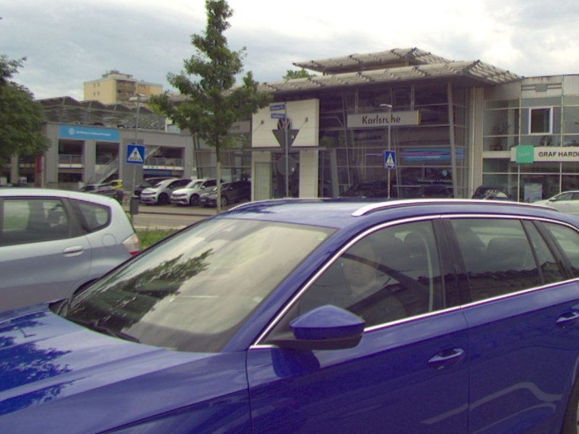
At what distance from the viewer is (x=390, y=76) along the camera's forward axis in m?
34.3

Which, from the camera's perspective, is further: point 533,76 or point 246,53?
point 533,76

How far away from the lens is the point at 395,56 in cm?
4449

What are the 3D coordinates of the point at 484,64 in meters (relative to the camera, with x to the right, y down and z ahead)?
(9.52, -7.11, 30.96)

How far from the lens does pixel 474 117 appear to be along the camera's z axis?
118 feet

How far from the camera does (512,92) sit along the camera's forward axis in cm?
3458

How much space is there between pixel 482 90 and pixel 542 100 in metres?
3.25

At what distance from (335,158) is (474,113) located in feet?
29.5

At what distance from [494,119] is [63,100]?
4997 cm

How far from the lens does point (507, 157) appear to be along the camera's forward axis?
35847mm

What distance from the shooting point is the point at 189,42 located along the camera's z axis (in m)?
16.7

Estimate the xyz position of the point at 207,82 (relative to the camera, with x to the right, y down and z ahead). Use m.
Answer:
(-2.02, -3.21, 16.32)

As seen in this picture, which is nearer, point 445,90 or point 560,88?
point 560,88

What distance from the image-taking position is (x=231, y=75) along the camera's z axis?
16.3 m

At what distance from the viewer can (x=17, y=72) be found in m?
24.8

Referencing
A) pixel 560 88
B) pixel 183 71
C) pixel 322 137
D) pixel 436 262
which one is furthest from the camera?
pixel 322 137

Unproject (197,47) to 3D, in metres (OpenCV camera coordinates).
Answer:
(-2.32, -4.20, 16.82)

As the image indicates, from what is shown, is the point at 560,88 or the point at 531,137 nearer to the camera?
the point at 560,88

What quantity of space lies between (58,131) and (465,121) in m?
46.1

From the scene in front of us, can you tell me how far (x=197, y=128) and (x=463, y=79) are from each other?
2142 centimetres

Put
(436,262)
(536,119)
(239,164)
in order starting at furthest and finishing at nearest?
1. (239,164)
2. (536,119)
3. (436,262)

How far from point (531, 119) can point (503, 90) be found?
5.07 meters

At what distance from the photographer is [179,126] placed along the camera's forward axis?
16984 mm
